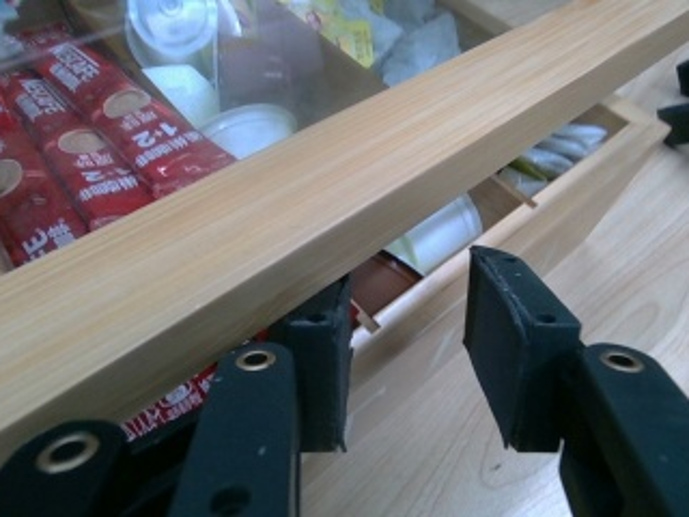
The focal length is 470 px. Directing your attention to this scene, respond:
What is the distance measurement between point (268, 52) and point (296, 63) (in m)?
0.013

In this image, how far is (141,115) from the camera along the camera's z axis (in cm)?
15.2

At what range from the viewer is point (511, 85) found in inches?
4.40

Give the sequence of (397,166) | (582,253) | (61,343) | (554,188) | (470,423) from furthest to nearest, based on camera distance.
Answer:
(582,253) > (470,423) > (554,188) > (397,166) > (61,343)

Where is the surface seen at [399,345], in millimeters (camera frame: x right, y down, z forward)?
(15, 23, 123)

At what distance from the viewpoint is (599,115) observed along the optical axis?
0.594 feet

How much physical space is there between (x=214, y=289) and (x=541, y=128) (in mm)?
94

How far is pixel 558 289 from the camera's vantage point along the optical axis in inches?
8.67

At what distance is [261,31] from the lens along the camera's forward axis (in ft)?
0.687

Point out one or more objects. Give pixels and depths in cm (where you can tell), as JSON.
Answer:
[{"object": "pale wooden table", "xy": [683, 268], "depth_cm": 23.2}, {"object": "glass-paned wooden lid", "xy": [360, 184]}]

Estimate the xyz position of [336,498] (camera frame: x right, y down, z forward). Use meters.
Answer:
(-0.003, 0.085, 0.166)

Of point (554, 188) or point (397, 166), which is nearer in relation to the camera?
point (397, 166)

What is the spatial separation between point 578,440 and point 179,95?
0.614ft

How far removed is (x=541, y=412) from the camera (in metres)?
0.074

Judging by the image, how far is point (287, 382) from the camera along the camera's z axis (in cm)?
6.4

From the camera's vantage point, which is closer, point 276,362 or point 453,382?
point 276,362

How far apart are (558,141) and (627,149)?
0.082 ft

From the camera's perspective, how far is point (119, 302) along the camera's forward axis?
0.234ft
